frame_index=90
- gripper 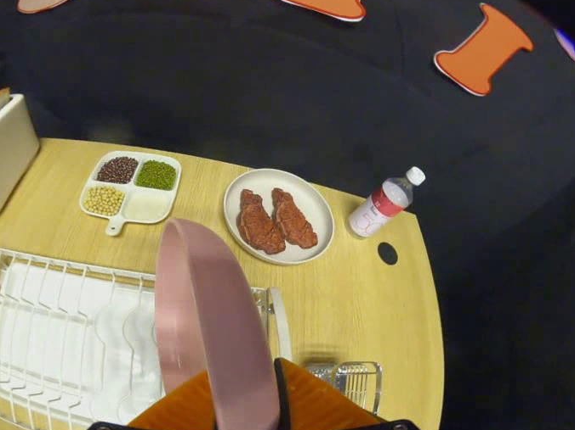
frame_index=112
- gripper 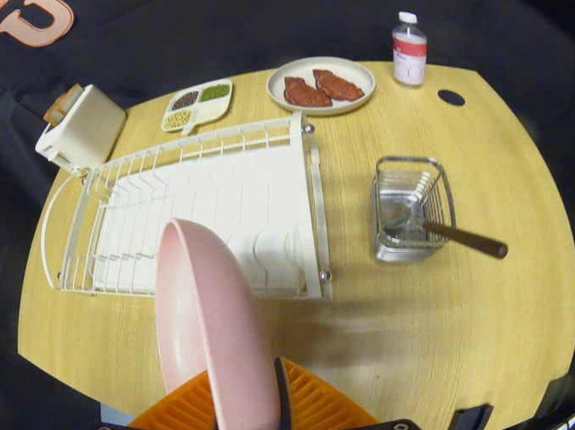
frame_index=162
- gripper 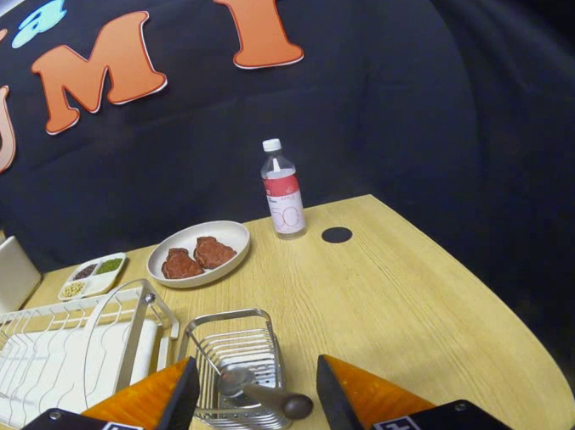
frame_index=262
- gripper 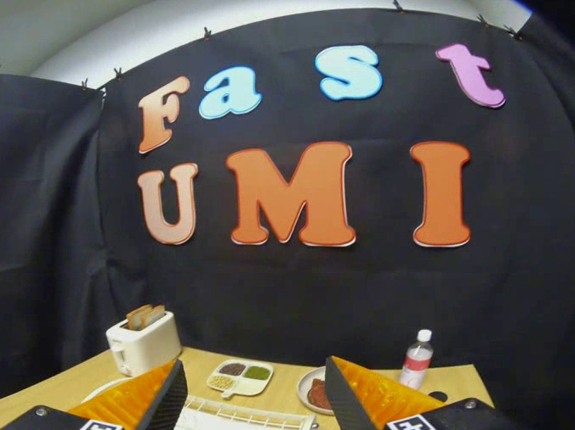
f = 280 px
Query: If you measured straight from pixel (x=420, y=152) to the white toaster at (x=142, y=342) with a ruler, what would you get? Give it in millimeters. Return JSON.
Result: {"value_mm": 860}
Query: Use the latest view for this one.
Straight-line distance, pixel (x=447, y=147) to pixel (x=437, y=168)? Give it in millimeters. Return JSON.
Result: {"value_mm": 77}
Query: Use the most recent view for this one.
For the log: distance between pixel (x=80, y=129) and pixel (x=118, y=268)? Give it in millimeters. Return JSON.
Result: {"value_mm": 728}
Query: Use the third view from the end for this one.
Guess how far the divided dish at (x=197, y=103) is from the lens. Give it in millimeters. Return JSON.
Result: {"value_mm": 503}
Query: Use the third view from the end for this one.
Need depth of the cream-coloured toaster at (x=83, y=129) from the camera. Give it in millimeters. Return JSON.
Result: {"value_mm": 432}
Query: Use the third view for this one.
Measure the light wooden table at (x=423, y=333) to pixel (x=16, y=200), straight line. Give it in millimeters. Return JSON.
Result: {"value_mm": 1011}
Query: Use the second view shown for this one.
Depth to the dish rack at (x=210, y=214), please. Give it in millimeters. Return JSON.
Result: {"value_mm": 377}
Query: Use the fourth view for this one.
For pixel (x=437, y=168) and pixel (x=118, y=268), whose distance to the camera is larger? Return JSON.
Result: {"value": "pixel (x=118, y=268)"}
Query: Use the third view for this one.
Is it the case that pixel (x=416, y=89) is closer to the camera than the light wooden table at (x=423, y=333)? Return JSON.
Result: {"value": false}
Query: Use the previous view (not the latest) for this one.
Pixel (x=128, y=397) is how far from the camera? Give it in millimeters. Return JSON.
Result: {"value_mm": 77}
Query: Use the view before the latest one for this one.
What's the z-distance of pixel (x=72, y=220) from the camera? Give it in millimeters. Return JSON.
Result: {"value_mm": 593}
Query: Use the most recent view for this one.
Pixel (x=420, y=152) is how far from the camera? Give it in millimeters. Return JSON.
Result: {"value_mm": 624}
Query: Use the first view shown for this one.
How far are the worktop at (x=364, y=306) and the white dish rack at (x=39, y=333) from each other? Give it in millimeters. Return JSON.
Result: {"value_mm": 483}
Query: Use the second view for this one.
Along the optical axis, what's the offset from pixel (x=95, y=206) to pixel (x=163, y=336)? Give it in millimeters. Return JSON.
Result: {"value_mm": -239}
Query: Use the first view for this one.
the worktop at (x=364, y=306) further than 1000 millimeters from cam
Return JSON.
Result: {"value": false}
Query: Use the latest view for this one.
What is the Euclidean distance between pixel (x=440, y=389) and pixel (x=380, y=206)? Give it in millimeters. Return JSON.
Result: {"value_mm": 539}
